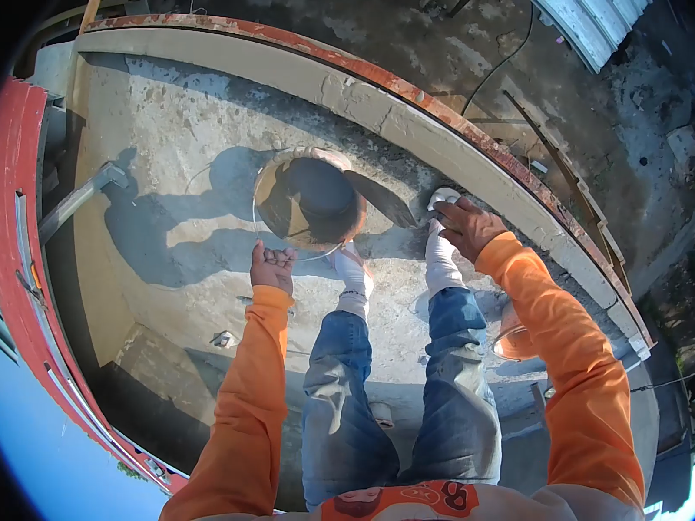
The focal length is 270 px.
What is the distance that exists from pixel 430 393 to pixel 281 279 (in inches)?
13.51

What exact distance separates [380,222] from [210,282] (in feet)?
2.906

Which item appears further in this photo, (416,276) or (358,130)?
(416,276)

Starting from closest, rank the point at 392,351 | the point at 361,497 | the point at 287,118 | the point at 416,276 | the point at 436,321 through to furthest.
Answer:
the point at 361,497, the point at 436,321, the point at 287,118, the point at 416,276, the point at 392,351

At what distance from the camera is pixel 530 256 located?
11.38 inches

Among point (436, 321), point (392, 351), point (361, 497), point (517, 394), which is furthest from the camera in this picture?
point (517, 394)

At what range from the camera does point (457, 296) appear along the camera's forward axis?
1.742 feet

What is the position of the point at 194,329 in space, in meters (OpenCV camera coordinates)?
(-1.088, 0.473, 1.619)

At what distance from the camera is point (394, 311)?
1.002 m

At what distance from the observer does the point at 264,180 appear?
55.0cm

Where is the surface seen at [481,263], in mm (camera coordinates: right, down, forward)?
(178, 3, 324)

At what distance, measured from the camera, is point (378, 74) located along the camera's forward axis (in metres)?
0.445

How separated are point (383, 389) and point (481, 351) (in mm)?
1324

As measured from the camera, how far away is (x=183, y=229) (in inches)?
37.07

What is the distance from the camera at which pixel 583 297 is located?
0.733 metres

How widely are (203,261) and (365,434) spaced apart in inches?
38.70

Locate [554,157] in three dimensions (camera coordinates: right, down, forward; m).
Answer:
(1.617, -0.846, 1.520)

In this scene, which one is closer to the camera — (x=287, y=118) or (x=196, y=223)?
(x=287, y=118)

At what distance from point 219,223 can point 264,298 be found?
610 mm

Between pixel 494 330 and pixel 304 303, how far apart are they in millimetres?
803

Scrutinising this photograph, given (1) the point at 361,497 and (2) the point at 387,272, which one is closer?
(1) the point at 361,497

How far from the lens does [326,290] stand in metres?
0.990

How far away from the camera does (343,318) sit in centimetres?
64.4
